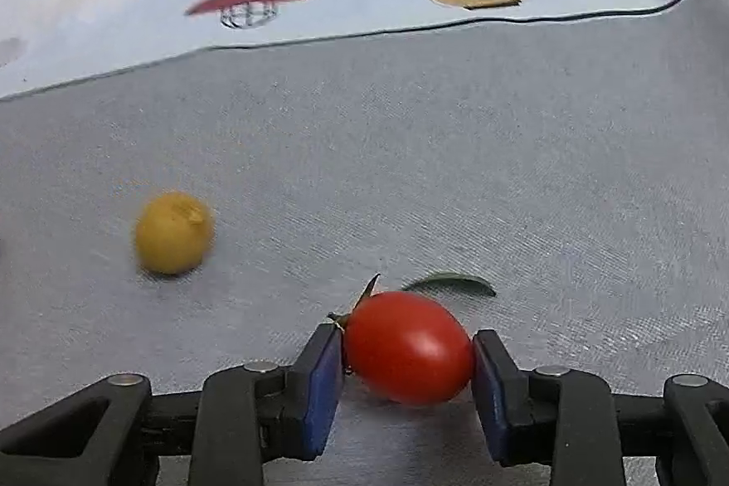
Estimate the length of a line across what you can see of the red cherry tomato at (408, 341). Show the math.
True span ≈ 2.5 cm
Edge pixels: (408, 293), (408, 404)
Apparent span = 404 − 293 = 111 px
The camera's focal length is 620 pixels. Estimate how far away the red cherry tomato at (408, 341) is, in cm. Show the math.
Distance from the camera = focal length × true span ÷ apparent span = 620 × 2.5 ÷ 111 = 14.0 cm
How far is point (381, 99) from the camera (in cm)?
27.2
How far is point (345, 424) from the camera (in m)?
0.159
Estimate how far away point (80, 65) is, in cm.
31.1
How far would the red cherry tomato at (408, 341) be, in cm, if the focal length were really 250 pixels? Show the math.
Distance from the camera = focal length × true span ÷ apparent span = 250 × 2.5 ÷ 111 = 5.6 cm
